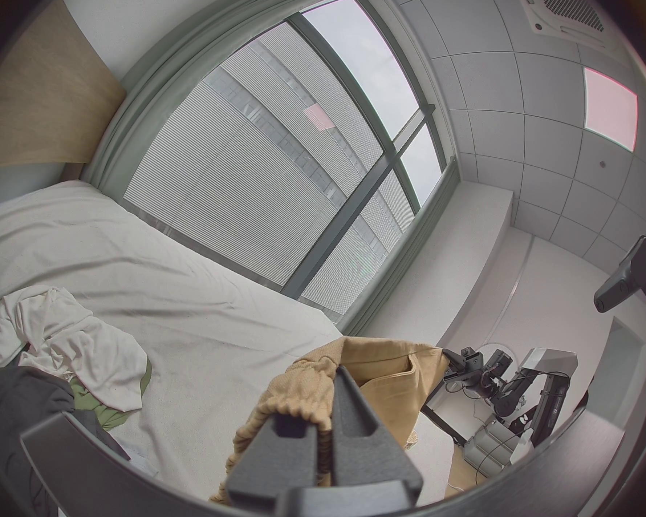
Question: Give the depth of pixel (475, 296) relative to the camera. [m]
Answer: 2.069 m

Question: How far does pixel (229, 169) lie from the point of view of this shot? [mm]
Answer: 1008 mm

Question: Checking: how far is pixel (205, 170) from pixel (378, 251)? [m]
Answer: 1.653 m

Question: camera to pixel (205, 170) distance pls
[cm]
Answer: 92.7 cm

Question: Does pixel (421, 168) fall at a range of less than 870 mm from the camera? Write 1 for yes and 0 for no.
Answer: 0

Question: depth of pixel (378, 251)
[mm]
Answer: 1913 mm

